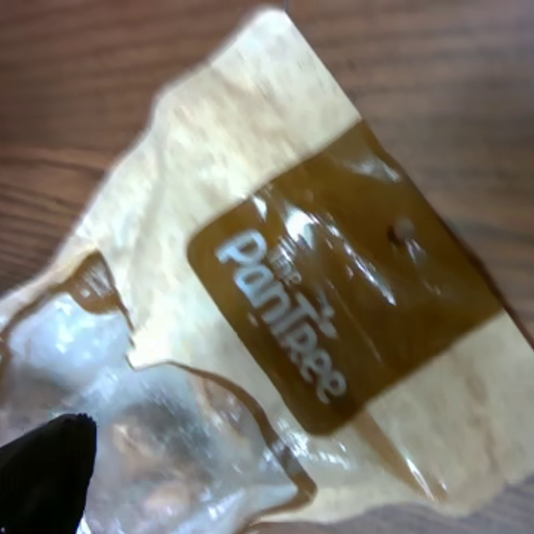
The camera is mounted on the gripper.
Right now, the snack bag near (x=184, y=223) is 0.090 m from the gripper tips.
